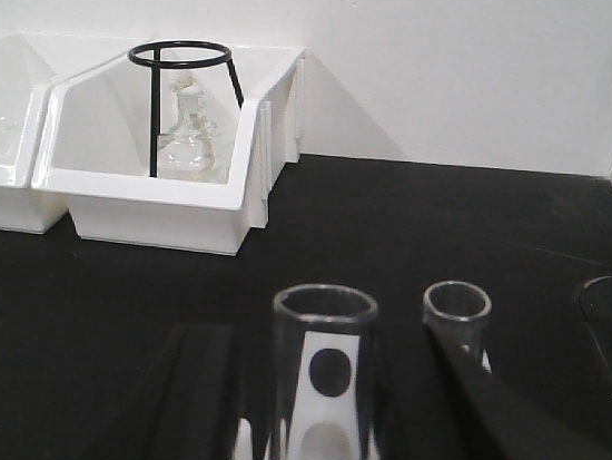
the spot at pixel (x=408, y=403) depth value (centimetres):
8.6
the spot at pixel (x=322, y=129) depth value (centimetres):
58.0
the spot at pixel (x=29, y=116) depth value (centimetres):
40.0
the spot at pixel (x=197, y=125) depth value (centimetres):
46.6
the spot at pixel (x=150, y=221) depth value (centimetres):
40.7
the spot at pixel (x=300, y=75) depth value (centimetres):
52.8
